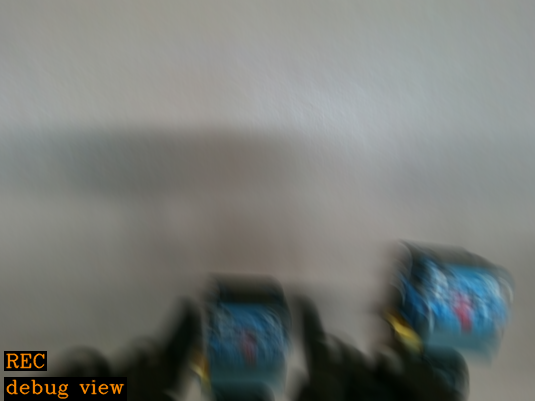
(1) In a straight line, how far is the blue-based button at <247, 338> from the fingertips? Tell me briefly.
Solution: Around 2.8 cm, I'd say.
